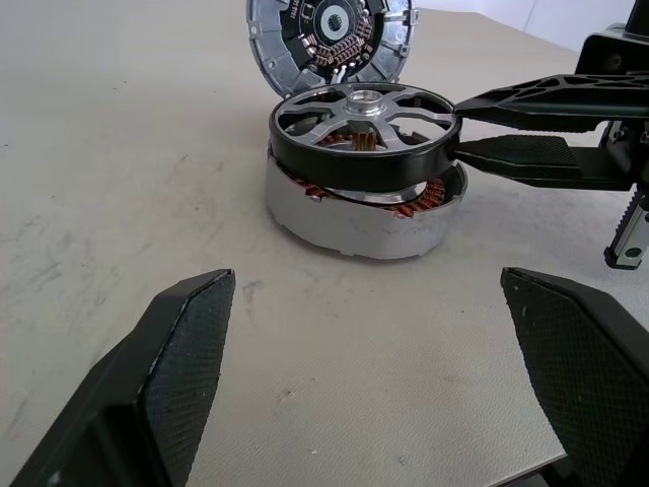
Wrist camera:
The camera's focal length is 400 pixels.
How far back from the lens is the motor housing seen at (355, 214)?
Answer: 0.162 m
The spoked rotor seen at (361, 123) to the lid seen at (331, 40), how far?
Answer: 0.063 m
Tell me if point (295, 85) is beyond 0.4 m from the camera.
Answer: no
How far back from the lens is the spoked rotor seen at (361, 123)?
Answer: 0.178 m
